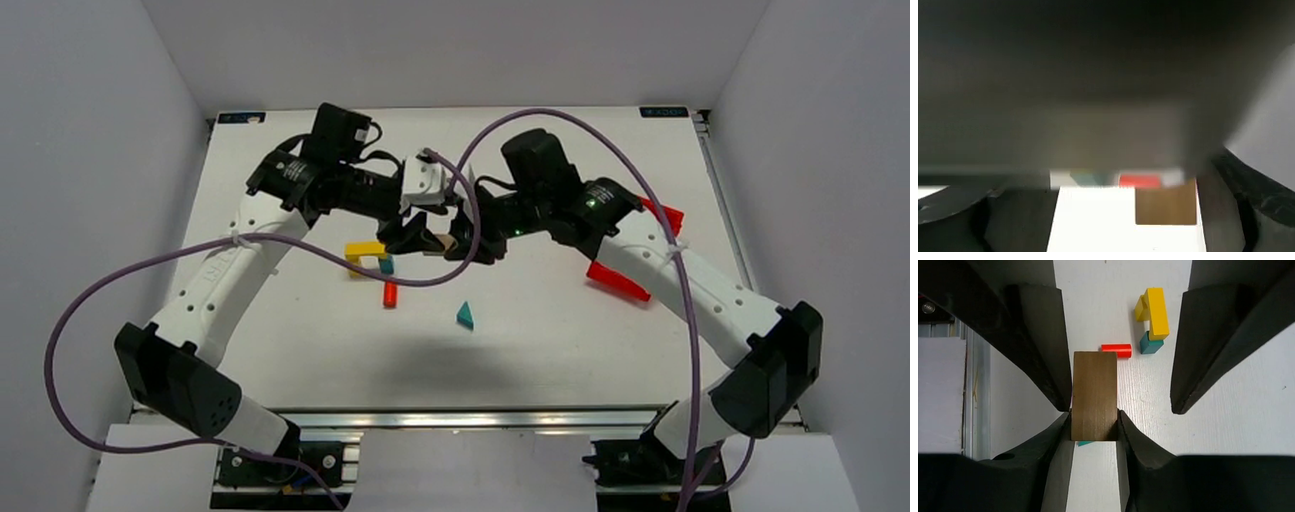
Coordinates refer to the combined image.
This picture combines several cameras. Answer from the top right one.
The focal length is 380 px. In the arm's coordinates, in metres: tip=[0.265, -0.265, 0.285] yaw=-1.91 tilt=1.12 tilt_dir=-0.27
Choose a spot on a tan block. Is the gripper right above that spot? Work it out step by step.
Tan block: at (1164, 205)
Spot straight below the gripper: (1176, 167)
Error right in the picture ≈ 0.013 m (as if seen from straight overhead; perspective puts the point's pixel left of the landing spot)
Error up in the picture ≈ -0.026 m
Picture right, in the arm's axes = (cos(yaw), sin(yaw)) = (cos(-1.91), sin(-1.91)) = (-0.333, -0.943)
Picture up, in the arm's axes = (-sin(yaw), cos(yaw)) = (0.943, -0.333)
Move = error right × picture right + error up × picture up = 0.013 × (-0.333, -0.943) + (-0.026) × (0.943, -0.333) = (-0.029, -0.004) m
Target = tip + move = (0.265, -0.265) + (-0.029, -0.004) = (0.236, -0.269) m
Distance to move = √((-0.029)² + (-0.004)²) = 0.029 m
Lined up (within 0.02 m)? 0.029 ≥ 0.02, so no
